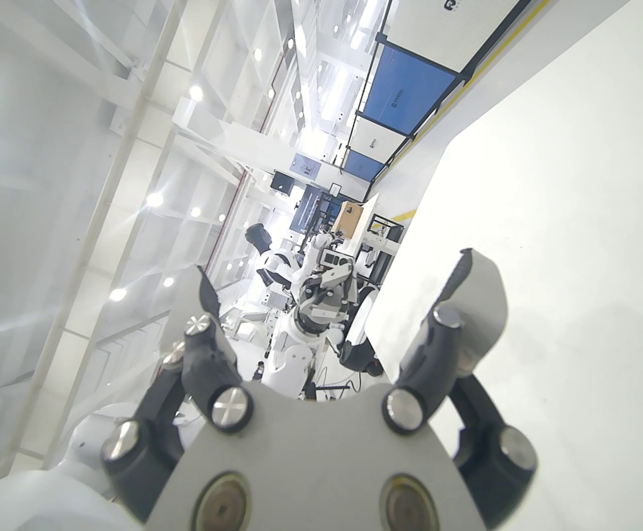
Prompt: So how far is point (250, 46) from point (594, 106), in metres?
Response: Approximately 4.99 metres

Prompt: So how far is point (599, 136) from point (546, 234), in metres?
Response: Approximately 0.11 metres

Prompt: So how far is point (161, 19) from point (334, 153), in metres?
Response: Approximately 3.60 metres

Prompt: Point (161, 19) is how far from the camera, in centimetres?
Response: Approximately 270 centimetres

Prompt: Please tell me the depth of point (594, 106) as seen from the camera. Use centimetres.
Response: Approximately 24 centimetres

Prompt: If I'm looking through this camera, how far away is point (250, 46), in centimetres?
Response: Approximately 369 centimetres

